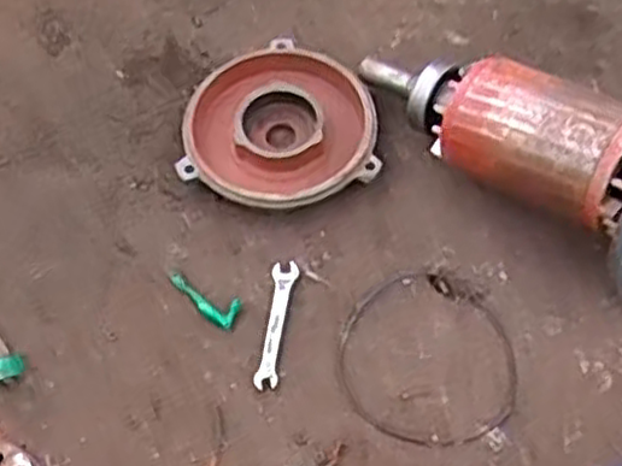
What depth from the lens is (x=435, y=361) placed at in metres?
0.738

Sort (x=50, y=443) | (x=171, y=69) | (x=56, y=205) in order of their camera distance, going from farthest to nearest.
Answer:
(x=171, y=69) > (x=56, y=205) > (x=50, y=443)

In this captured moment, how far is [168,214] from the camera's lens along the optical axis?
810mm

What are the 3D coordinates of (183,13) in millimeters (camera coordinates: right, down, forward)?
(-137, -236, 932)

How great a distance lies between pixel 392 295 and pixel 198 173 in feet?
0.688

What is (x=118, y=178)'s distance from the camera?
829 millimetres

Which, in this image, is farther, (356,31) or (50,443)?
(356,31)

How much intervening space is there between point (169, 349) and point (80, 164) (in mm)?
215

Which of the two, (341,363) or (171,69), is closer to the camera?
(341,363)

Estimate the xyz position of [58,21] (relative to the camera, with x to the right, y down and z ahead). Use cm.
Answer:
(-27.0, -22.7, 92.4)

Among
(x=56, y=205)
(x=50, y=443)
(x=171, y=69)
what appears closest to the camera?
(x=50, y=443)

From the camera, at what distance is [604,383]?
729 mm

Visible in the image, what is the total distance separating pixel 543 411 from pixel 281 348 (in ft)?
0.728

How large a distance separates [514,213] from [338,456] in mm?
281

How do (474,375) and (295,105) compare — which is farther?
(295,105)

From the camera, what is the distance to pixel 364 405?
2.374 ft

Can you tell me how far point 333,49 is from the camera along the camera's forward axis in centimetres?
92.0

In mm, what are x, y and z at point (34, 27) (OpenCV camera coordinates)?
(-294, -219, 918)

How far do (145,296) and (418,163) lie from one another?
28.6cm

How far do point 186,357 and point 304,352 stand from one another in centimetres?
10.2

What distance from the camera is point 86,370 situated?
737 millimetres

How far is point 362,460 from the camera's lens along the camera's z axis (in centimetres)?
69.9

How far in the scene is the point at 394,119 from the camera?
84.2cm
